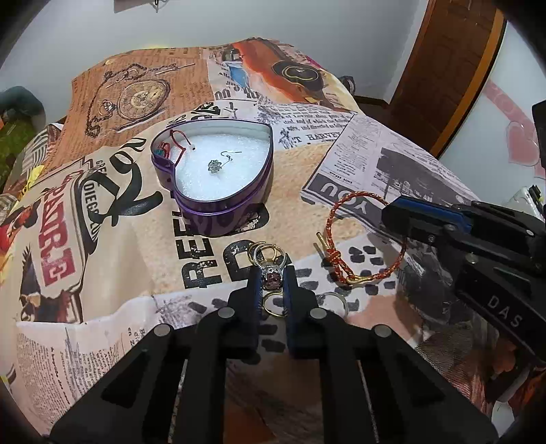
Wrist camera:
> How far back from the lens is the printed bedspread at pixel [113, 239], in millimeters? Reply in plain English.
The depth of the printed bedspread at pixel [113, 239] is 118 millimeters.
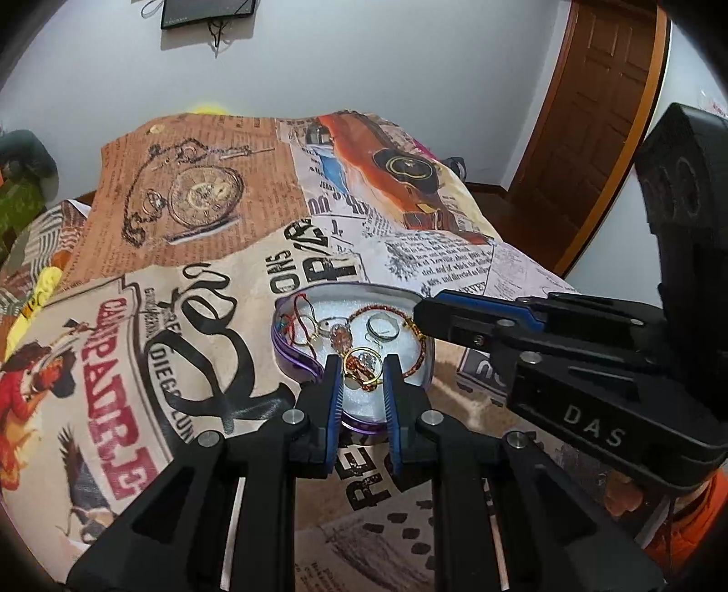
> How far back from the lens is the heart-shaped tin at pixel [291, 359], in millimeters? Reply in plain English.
The depth of the heart-shaped tin at pixel [291, 359] is 147 millimeters.
